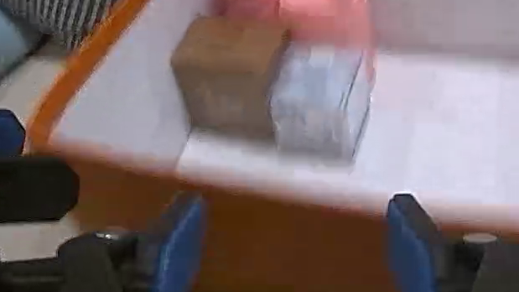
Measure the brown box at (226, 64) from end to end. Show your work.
Actual size ≈ 6.4 cm
Endpoints: (217, 131), (233, 19)
Apparent size = √((233 − 217)² + (131 − 19)²) = 113 px
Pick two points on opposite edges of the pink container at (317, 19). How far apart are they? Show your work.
Actual size ≈ 5.0 cm
Endpoints: (284, 24), (370, 13)
Apparent size = √((370 − 284)² + (24 − 13)²) = 87 px
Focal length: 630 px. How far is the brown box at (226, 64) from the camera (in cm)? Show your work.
Depth = focal length × actual size ÷ apparent size = 630 × 6.4 ÷ 113 = 35.7 cm
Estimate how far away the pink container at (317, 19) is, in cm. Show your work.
Depth = focal length × actual size ÷ apparent size = 630 × 5.0 ÷ 87 = 36.2 cm
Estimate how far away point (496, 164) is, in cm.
32.5
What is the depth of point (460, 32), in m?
0.370
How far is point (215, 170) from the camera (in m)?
0.342
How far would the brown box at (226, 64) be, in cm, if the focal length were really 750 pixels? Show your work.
Depth = focal length × actual size ÷ apparent size = 750 × 6.4 ÷ 113 = 42.5 cm
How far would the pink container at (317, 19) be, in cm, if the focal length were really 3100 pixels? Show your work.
Depth = focal length × actual size ÷ apparent size = 3100 × 5.0 ÷ 87 = 178.2 cm
